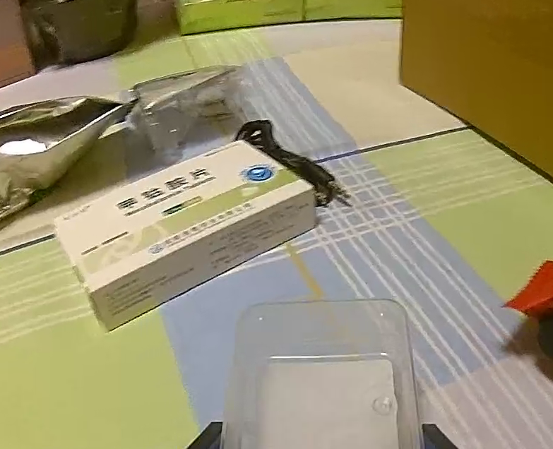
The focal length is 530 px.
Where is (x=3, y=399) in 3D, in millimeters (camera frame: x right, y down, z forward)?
(-121, 71, 199)

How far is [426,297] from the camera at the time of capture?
231 mm

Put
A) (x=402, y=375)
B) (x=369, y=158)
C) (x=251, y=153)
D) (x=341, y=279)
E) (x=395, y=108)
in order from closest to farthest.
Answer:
(x=402, y=375) < (x=341, y=279) < (x=251, y=153) < (x=369, y=158) < (x=395, y=108)

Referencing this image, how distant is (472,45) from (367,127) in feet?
0.301

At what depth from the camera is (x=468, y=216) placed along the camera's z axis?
27.6 cm

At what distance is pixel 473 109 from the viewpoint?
343 millimetres

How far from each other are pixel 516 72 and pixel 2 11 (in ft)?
1.470

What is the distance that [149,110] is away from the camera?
0.321 meters

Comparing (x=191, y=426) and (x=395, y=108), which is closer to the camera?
(x=191, y=426)

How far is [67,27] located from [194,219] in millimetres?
328

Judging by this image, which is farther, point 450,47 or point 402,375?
point 450,47

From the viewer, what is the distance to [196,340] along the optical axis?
22.0 centimetres

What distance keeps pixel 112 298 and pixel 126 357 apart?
0.027 meters

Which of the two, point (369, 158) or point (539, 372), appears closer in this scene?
point (539, 372)

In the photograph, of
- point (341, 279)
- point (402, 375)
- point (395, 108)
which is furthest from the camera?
point (395, 108)

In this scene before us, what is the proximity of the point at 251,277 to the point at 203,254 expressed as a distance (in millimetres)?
25

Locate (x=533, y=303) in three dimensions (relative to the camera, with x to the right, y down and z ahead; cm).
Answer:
(9.5, 2.7, 17.7)

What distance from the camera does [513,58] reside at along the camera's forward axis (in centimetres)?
29.0

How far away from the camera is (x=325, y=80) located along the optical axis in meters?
0.418

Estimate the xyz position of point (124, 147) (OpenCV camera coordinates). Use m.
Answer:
(-0.104, -0.055, 0.350)

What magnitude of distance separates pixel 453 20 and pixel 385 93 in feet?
0.283

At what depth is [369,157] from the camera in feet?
1.069

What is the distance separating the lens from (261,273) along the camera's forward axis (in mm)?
250
